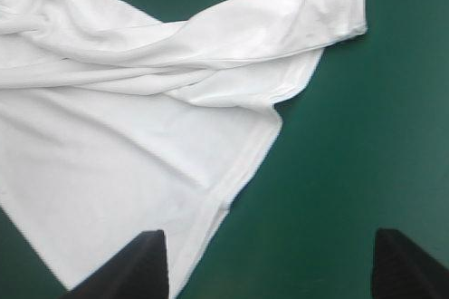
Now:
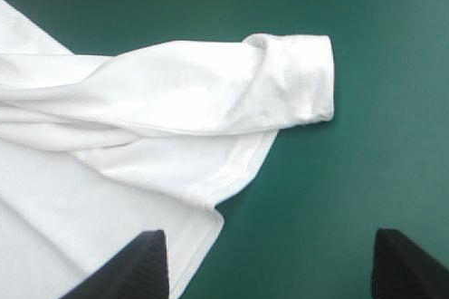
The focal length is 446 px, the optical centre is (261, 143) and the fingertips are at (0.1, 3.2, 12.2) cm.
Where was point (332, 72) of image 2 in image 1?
out of view
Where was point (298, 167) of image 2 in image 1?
[340, 73]
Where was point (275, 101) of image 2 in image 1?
[318, 25]
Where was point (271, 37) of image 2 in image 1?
out of view
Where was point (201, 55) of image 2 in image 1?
[260, 2]
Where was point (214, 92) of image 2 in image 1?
[270, 27]
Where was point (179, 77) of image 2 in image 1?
[244, 21]
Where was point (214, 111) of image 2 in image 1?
[271, 42]
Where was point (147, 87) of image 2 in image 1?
[220, 32]
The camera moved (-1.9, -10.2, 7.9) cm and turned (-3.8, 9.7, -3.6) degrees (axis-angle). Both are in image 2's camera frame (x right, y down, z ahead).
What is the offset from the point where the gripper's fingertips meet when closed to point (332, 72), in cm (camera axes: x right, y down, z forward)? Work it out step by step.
In image 1: out of view, so can't triangulate
Estimated depth ≈ 31.0 cm
Right of the camera = (x - centre x) · depth / focal length = (332 - 261) · 31.0 / 446 = 4.9 cm
Down from the camera = (y - centre y) · depth / focal length = (72 - 143) · 31.0 / 446 = -4.9 cm
From the fingertips = (right, down, depth) - fingertips = (4.9, -4.9, 31.0) - (0.1, 3.2, 12.2) = (4.8, -8.1, 18.8) cm
Between the fingers? no
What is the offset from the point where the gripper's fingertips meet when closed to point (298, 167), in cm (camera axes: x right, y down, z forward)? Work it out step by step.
In image 1: (340, 73)
Lens distortion: small
With the camera's turn undone = (340, 73) rotated by (3.8, -9.7, 3.6) degrees = (269, 46)
Disparity in y = 46 - 167 = -121 px
Pixels from centre = 46 - 143 = -97 px
Depth = (focal length · move down - pixels from centre · move ahead) / disparity = (446 · (-10.2) - (-97) · 7.9) / (-121) = (-4549.2 - (-766.3)) / (-121) = -3782.9 / (-121) = 31.3 cm
Right of the camera = (x - centre x) · depth / focal length = (298 - 261) · 31.3 / 446 = 2.6 cm
Down from the camera = (y - centre y) · depth / focal length = (167 - 143) · 31.3 / 446 = 1.7 cm
From the fingertips = (right, down, depth) - fingertips = (2.6, 1.7, 31.3) - (0.1, 3.2, 12.2) = (2.5, -1.5, 19.1) cm
Between the fingers? no
